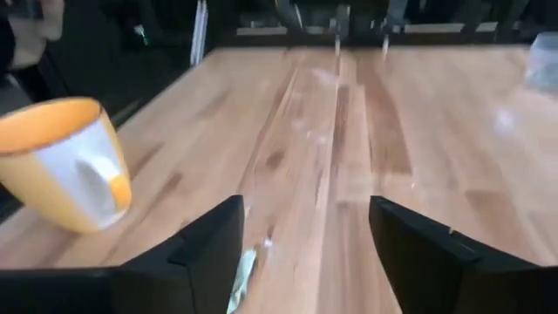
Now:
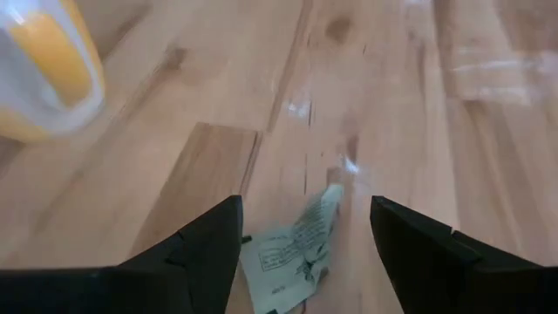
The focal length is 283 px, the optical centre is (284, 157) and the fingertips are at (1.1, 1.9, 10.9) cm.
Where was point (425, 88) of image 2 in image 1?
[318, 197]
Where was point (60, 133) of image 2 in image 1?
[102, 227]
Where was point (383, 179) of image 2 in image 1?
[283, 250]
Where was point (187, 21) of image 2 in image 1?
[184, 155]
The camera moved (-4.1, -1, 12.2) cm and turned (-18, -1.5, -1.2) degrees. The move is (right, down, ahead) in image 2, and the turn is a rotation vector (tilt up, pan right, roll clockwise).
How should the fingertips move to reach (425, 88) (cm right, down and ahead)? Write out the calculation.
In image 1: (318, 197)
Lens distortion: small
Without the rotation = (318, 197) rotated by (18, 1.5, 1.2) degrees = (326, 108)
Shift in x = 326 - 425 = -99 px
Pixels from centre = 326 - 284 = 42 px
Depth = (focal length · move right - pixels from centre · move ahead) / shift = (283 · (-4.1) - 42 · 12.2) / (-99) = (-1160.3 - 512.4) / (-99) = -1672.7 / (-99) = 16.9 cm
Right of the camera = (x - centre x) · depth / focal length = (425 - 284) · 16.9 / 283 = 8.4 cm
Down from the camera = (y - centre y) · depth / focal length = (88 - 157) · 16.9 / 283 = -4.1 cm
Offset = (right, down, depth) - fingertips = (8.4, -4.1, 16.9) - (1.1, 1.9, 10.9) = (7.3, -6.0, 6.0) cm
Would closing now pinch that exact spot? no
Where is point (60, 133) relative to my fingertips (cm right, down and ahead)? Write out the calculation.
In image 1: (102, 227)
Lens distortion: small
Without the rotation = (102, 227) rotated by (18, 1.5, 1.2) degrees = (116, 133)
Shift in x = 116 - 60 = 56 px
Pixels from centre = 116 - 284 = -168 px
Depth = (focal length · move right - pixels from centre · move ahead) / shift = (283 · (-4.1) - (-168) · 12.2) / 56 = (-1160.3 - (-2049.6)) / 56 = 889.3 / 56 = 15.9 cm
Right of the camera ≈ -12.8 cm
Down from the camera ≈ -1.4 cm
Offset = (right, down, depth) - fingertips = (-12.8, -1.4, 15.9) - (1.1, 1.9, 10.9) = (-13.9, -3.3, 5.0) cm
Would closing now pinch that exact spot? no
